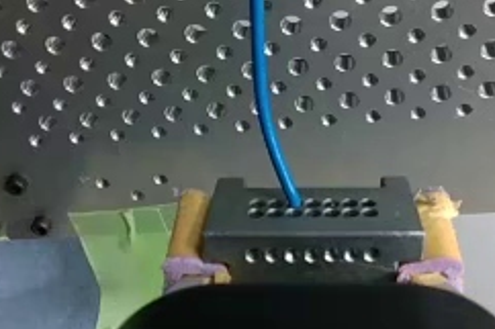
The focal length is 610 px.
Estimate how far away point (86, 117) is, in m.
0.29
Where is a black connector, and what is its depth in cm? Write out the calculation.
Pixel: (305, 231)
Edges: (205, 229), (420, 229)
Apparent span = 420 − 205 = 215 px
Real span ≈ 3.6 cm
Depth = focal length × real span ÷ apparent span = 610 × 3.6 ÷ 215 = 10.2 cm
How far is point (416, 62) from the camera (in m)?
0.26
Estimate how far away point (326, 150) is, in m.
0.29
